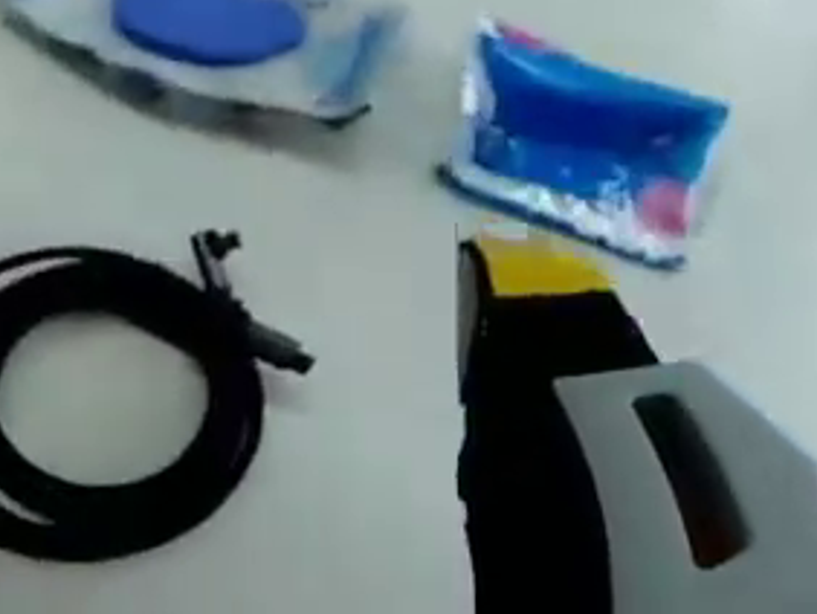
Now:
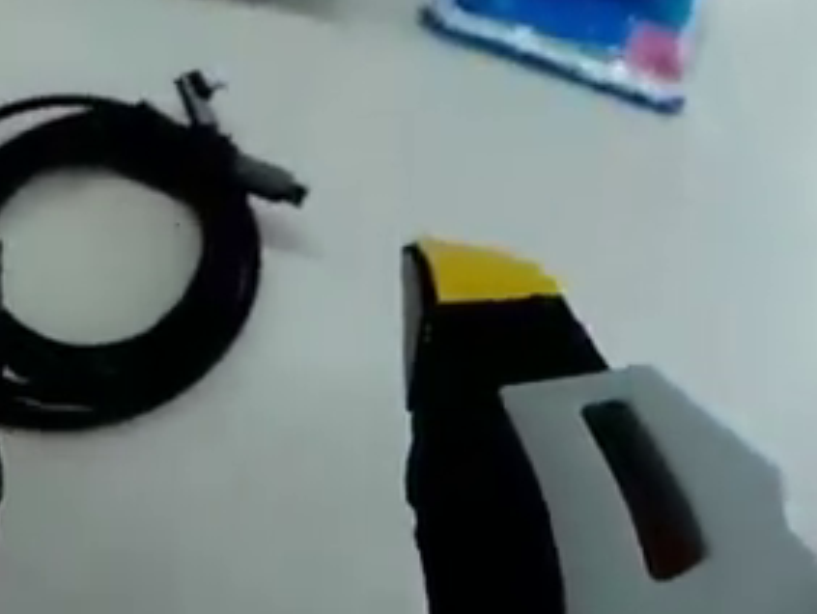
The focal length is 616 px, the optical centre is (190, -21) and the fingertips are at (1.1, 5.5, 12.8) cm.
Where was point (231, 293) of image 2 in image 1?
[234, 446]
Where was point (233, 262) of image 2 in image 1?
[236, 418]
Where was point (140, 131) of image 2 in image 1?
[152, 286]
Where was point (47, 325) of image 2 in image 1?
[51, 463]
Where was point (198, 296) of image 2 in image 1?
[202, 447]
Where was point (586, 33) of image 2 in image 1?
[599, 191]
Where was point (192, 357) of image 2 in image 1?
[195, 504]
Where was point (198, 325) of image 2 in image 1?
[201, 474]
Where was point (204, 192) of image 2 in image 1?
[212, 351]
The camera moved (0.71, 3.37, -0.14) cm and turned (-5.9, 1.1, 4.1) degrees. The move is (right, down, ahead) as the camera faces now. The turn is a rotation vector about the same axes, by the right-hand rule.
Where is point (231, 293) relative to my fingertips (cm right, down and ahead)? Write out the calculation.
Same point in image 1: (234, 446)
Lens distortion: too large to triangulate
Depth: about 15.4 cm
Right of the camera: about 1.1 cm
Down from the camera: about 8.7 cm
Offset = (right, down, depth) - fingertips = (1.1, 8.7, 15.4) - (1.1, 5.5, 12.8) = (0.0, 3.2, 2.6) cm
Between the fingers? no
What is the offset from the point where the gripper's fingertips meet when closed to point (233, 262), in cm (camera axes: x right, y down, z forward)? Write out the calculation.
Same point in image 1: (236, 418)
Lens distortion: too large to triangulate
Depth: about 16.2 cm
Right of the camera: about 1.2 cm
Down from the camera: about 8.1 cm
Offset = (right, down, depth) - fingertips = (1.2, 8.1, 16.2) - (1.1, 5.5, 12.8) = (0.1, 2.6, 3.4) cm
Between the fingers? no
